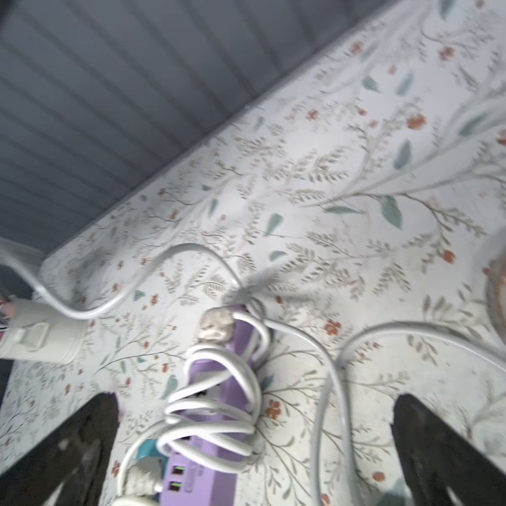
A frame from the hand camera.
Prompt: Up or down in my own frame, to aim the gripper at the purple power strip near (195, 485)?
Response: In the gripper frame, the vertical direction toward the purple power strip near (195, 485) is down.

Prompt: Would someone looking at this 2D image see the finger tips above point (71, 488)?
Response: Yes.

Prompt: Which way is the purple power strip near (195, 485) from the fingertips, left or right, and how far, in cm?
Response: For the purple power strip near (195, 485): 4.7cm to the left.

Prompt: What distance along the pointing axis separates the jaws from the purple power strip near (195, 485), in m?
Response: It's 0.051m.

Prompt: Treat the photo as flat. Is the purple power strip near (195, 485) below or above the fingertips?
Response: In the photo, the purple power strip near (195, 485) is below the fingertips.

